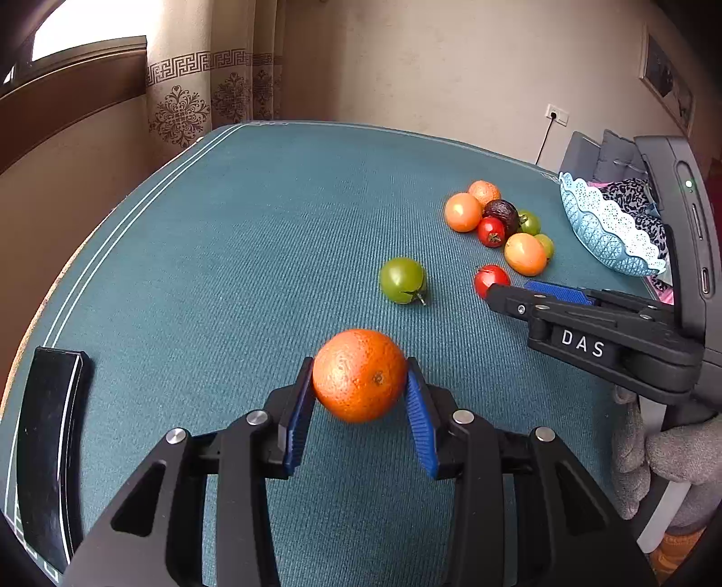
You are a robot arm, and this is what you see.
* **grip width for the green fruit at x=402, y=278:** 0.030 m
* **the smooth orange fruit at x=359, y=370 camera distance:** 0.099 m
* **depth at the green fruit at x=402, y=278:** 0.167 m
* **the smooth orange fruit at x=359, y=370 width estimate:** 0.037 m
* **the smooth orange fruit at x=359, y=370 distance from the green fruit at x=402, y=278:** 0.082 m
